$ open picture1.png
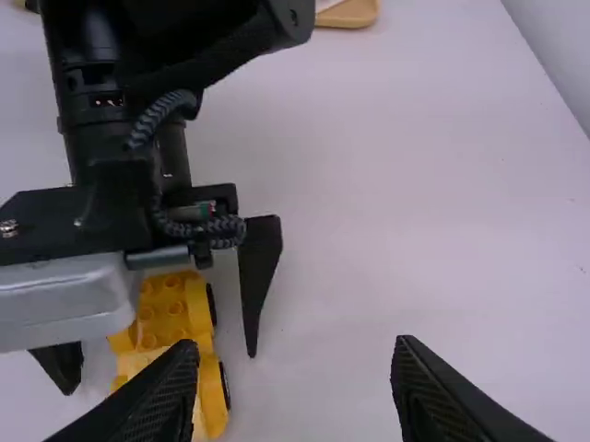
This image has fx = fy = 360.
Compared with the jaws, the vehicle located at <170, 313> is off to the left.
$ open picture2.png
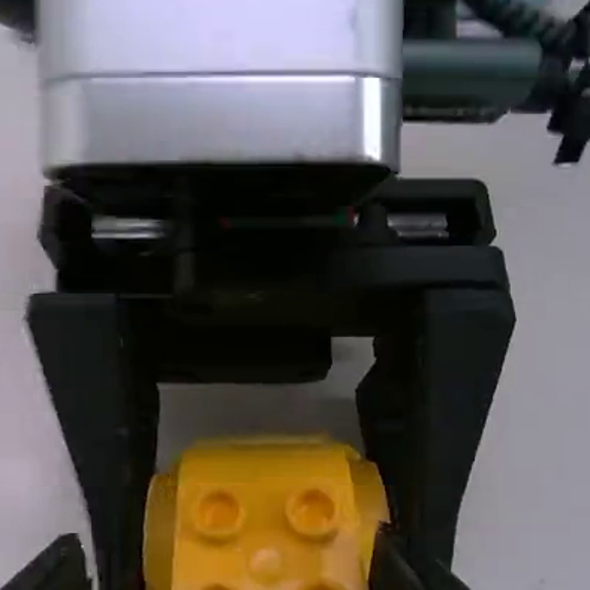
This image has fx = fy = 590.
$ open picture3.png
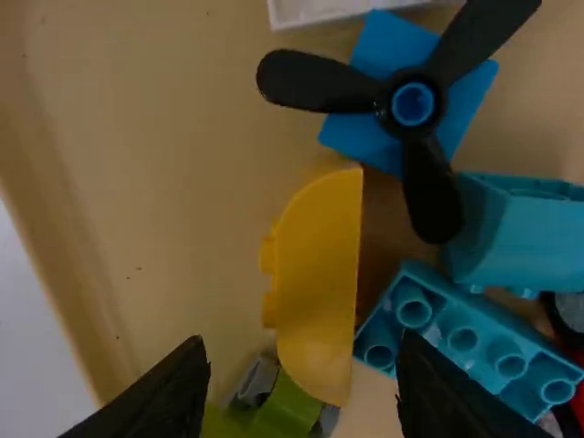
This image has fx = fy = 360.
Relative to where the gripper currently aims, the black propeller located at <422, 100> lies three centimetres to the right and six centimetres up.
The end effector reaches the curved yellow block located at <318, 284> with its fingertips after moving zero centimetres to the right, two centimetres up and zero centimetres forward.
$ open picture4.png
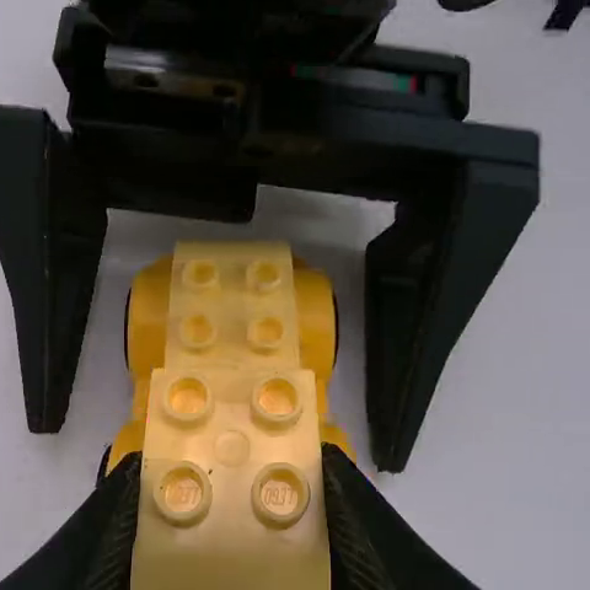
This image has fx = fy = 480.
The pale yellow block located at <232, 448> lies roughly one centimetre from the fingertips.
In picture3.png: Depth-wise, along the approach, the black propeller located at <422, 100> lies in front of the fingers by one centimetre.
